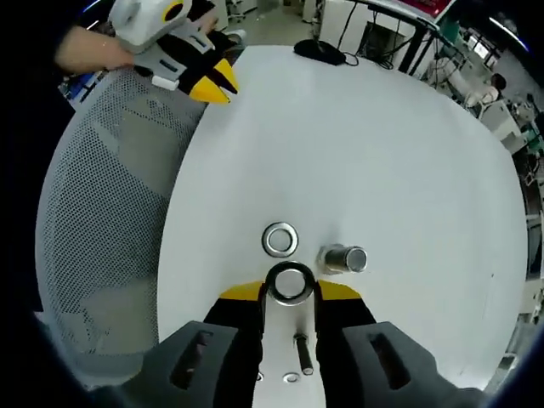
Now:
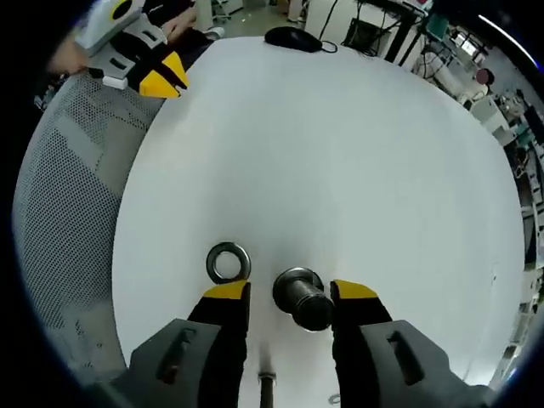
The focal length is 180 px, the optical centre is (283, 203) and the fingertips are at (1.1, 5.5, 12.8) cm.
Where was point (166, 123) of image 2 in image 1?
[212, 126]
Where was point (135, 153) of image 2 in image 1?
[180, 150]
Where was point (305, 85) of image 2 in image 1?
[333, 98]
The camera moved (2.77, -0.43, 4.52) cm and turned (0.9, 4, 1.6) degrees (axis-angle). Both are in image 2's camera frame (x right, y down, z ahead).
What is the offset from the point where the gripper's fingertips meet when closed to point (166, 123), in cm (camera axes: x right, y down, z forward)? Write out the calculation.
Match in image 1: (212, 126)
Lens distortion: too large to triangulate
Estimated depth ≈ 17.1 cm
Right of the camera ≈ -14.5 cm
Down from the camera ≈ -9.8 cm
From the fingertips = (right, down, depth) - fingertips = (-14.5, -9.8, 17.1) - (1.1, 5.5, 12.8) = (-15.6, -15.3, 4.3) cm
If I closed now, would that point be between the fingertips? no
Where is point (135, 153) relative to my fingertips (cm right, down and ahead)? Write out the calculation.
Match in image 1: (180, 150)
Lens distortion: too large to triangulate
Estimated depth ≈ 17.0 cm
Right of the camera ≈ -19.5 cm
Down from the camera ≈ -6.6 cm
From the fingertips = (right, down, depth) - fingertips = (-19.5, -6.6, 17.0) - (1.1, 5.5, 12.8) = (-20.6, -12.1, 4.2) cm
If I closed now, would that point be between the fingertips? no
